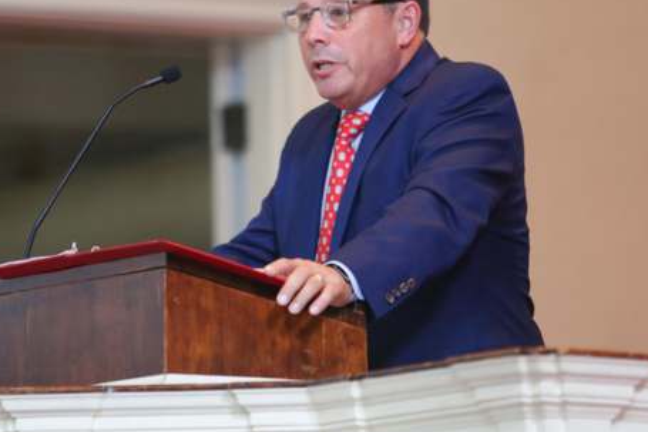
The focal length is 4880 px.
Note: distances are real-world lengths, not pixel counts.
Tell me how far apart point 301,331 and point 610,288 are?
7.46 metres

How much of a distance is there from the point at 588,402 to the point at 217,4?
7939 mm

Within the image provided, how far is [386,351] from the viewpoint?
8902 mm

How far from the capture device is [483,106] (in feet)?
29.7

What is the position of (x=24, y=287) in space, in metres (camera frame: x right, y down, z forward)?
(-0.50, 0.12, 8.13)

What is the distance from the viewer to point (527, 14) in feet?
51.1

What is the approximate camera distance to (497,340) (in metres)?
8.89

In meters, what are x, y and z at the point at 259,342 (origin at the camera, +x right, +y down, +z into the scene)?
(-0.10, 0.21, 7.99)

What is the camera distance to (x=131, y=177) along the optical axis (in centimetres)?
2270

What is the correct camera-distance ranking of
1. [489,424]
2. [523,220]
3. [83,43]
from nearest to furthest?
[489,424]
[523,220]
[83,43]

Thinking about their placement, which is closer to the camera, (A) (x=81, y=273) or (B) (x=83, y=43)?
(A) (x=81, y=273)

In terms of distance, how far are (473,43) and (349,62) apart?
6.13 metres

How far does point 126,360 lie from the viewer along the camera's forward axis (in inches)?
306

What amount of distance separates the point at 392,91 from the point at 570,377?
7.84ft

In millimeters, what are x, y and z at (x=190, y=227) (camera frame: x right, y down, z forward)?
(-607, 52, 22110)

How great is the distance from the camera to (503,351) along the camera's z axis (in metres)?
7.06

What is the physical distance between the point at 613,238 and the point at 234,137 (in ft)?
4.13

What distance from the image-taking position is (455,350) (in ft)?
29.1

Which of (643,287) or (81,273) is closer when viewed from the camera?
(81,273)

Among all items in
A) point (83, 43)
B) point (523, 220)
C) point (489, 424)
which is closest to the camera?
point (489, 424)

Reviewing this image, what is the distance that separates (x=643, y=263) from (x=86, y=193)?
7.79 metres

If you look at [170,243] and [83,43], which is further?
[83,43]

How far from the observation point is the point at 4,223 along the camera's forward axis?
2294 cm
